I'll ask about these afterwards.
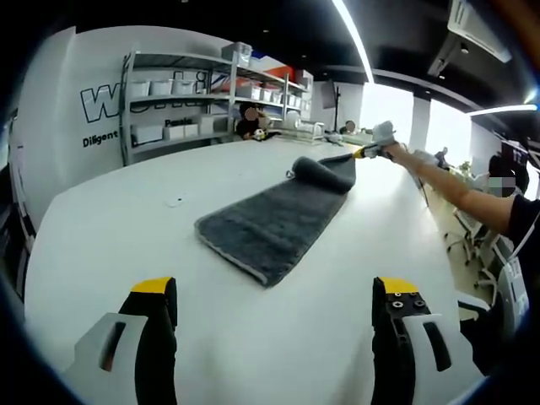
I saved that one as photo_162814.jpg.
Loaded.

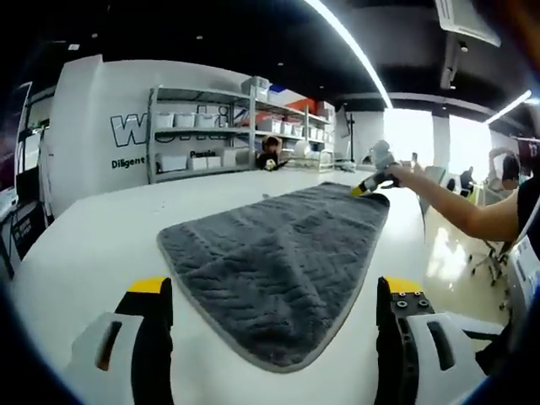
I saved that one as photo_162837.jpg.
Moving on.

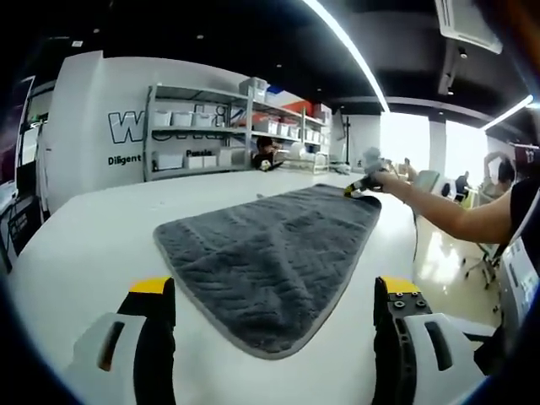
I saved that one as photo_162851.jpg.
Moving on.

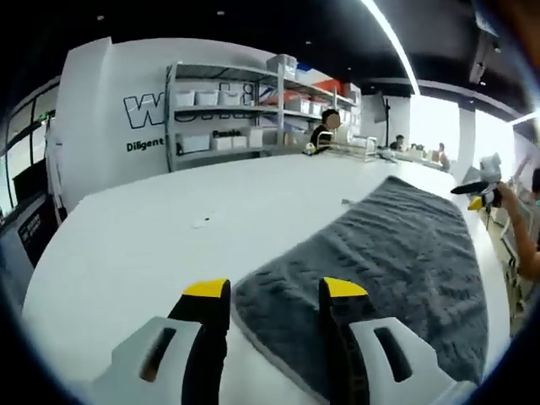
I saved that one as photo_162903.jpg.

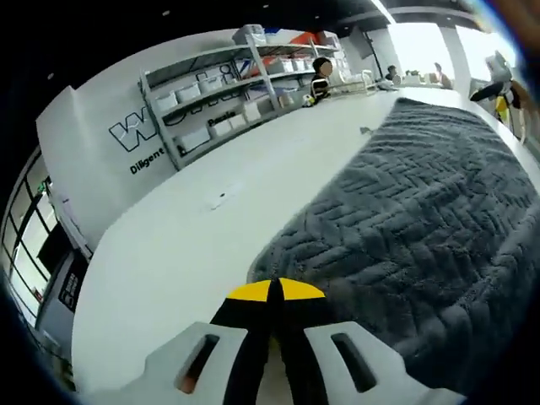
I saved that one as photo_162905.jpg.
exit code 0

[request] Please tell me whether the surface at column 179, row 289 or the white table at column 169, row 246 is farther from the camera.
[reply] the white table at column 169, row 246
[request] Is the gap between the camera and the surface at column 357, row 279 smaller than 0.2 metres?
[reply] yes
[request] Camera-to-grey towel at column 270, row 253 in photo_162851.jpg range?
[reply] 0.25 metres
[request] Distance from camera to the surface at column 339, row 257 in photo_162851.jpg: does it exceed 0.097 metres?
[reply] yes
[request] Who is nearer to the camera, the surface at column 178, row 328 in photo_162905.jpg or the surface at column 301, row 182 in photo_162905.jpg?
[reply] the surface at column 178, row 328 in photo_162905.jpg
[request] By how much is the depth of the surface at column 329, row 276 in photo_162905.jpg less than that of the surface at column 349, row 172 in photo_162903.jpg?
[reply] 0.65 metres
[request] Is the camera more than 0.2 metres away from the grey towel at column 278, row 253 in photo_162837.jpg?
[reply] yes
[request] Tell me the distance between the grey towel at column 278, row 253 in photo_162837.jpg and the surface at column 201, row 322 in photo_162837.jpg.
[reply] 0.14 metres
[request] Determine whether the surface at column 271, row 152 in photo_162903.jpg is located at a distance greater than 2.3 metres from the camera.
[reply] yes
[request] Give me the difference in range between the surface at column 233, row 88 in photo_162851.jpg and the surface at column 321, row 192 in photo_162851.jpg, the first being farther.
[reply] 2.30 metres
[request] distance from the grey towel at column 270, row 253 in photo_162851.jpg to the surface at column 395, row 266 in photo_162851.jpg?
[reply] 0.19 metres
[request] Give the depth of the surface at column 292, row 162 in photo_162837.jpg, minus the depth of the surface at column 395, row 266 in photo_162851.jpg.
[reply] 1.30 metres
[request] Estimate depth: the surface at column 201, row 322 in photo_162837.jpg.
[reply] 0.13 metres
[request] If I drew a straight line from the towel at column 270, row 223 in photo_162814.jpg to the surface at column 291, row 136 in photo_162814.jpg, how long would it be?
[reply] 1.23 metres
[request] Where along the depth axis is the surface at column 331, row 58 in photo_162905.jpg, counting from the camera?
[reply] 2.93 metres
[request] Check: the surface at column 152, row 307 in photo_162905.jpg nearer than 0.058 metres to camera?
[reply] no
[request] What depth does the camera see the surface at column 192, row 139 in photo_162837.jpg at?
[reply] 2.56 metres
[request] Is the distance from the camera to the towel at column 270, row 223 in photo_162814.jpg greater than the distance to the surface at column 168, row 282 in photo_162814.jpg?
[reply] yes
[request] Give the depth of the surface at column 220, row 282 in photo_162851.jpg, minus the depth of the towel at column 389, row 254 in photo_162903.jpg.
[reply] -0.04 metres
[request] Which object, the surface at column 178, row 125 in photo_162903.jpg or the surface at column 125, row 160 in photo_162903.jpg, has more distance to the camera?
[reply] the surface at column 178, row 125 in photo_162903.jpg
